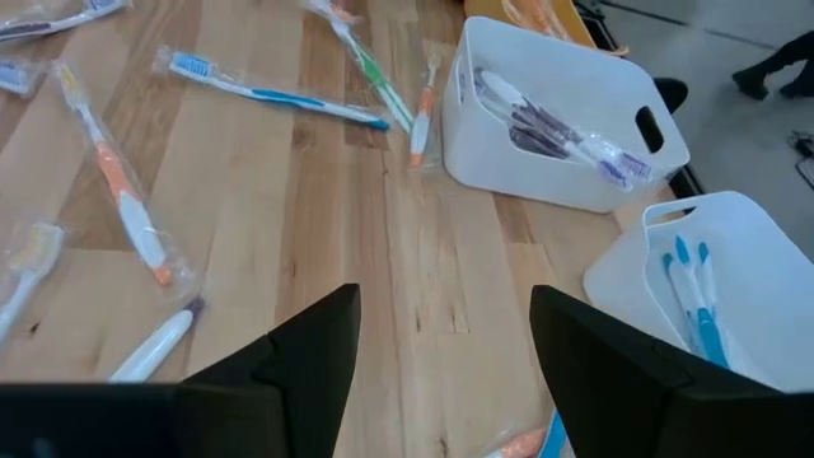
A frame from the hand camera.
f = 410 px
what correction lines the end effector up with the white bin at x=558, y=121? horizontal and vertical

124 mm right; 18 mm up

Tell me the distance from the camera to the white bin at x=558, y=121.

364 mm

